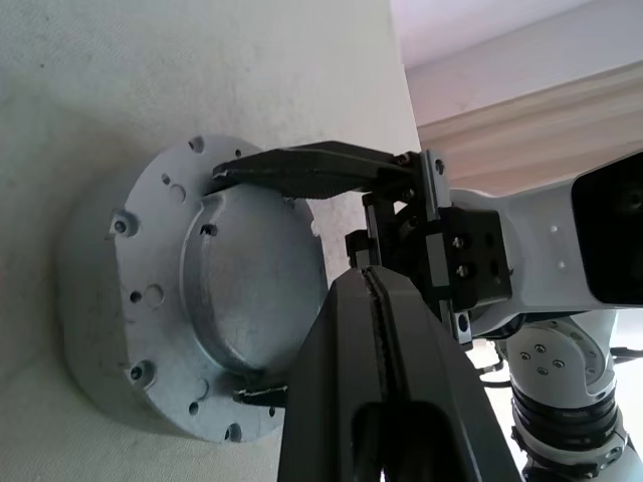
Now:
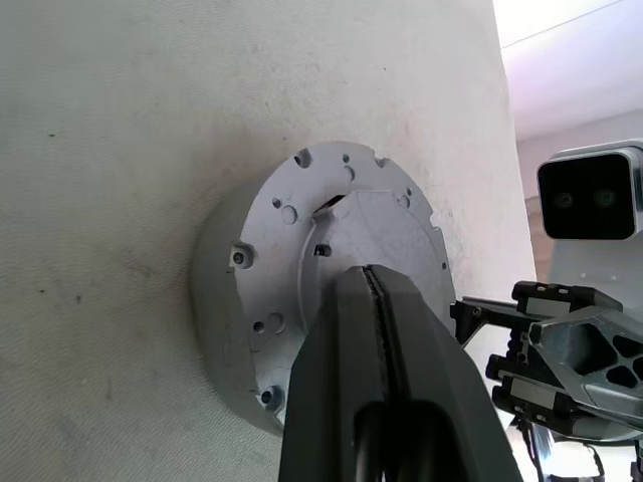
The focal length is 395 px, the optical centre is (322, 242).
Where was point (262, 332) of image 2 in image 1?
moved
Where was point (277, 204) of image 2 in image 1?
moved
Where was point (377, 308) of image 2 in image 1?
on the gripper
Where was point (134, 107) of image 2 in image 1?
out of view
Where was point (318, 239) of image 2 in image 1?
moved
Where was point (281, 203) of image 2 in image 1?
moved
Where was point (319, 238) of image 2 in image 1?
moved
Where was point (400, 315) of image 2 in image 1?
on the gripper
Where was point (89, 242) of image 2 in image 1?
out of view
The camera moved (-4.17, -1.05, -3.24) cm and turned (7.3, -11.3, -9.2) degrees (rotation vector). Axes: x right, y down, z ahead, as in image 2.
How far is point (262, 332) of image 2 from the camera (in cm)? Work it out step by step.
Match in image 1: it moved, so can't triangulate
Estimated depth ≈ 9.5 cm
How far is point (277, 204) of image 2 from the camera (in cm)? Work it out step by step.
Match in image 1: it moved, so can't triangulate
Estimated depth ≈ 10.4 cm
